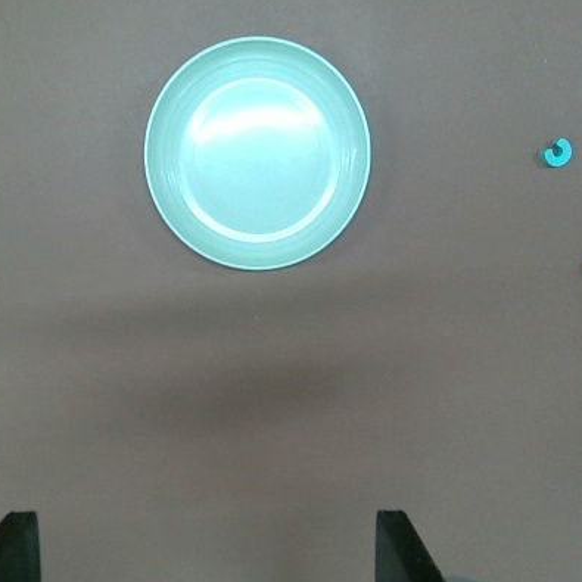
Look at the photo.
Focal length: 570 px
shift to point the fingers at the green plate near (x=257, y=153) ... right 2.1cm; up 16.9cm
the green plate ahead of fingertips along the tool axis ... 36.8cm
